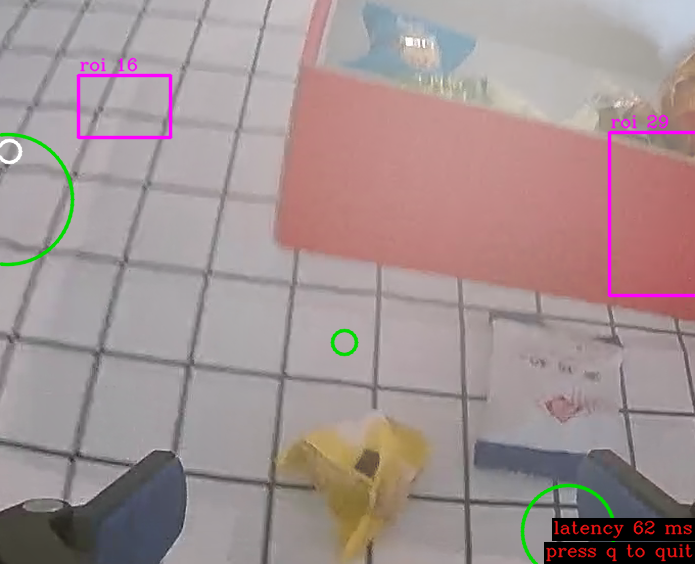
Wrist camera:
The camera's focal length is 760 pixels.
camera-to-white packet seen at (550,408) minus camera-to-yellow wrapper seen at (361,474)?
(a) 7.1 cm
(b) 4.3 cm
(b)
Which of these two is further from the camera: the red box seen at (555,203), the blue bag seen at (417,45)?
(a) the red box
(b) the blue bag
(b)
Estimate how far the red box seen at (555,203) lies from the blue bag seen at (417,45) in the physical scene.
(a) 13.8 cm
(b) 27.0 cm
(a)
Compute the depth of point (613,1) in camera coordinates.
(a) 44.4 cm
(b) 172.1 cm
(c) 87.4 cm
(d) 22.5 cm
(a)
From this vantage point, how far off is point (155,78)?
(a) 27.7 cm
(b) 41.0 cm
(b)
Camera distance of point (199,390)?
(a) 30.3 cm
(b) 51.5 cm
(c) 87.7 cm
(a)
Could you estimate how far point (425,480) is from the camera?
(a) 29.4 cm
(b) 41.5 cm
(a)
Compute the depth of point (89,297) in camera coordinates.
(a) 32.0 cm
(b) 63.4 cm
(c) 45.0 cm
(a)
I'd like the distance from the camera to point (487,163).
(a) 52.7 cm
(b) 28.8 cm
(b)
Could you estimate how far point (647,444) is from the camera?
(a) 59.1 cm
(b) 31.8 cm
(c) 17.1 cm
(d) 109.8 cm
(b)
